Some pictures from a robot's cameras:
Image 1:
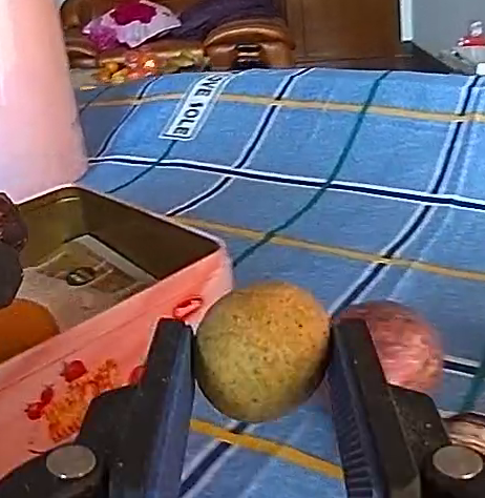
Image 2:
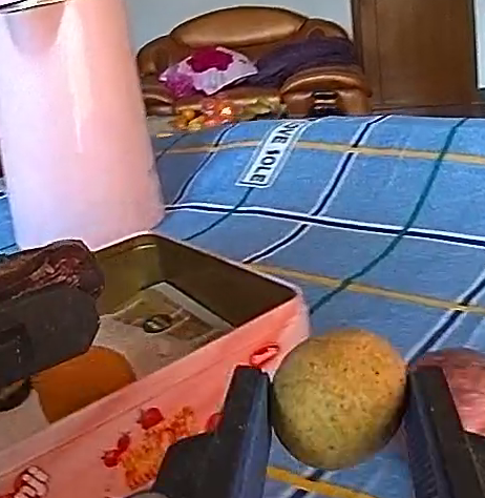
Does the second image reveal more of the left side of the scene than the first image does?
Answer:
Yes
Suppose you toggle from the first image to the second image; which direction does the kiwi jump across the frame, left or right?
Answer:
Right
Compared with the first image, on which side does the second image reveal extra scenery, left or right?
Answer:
Left
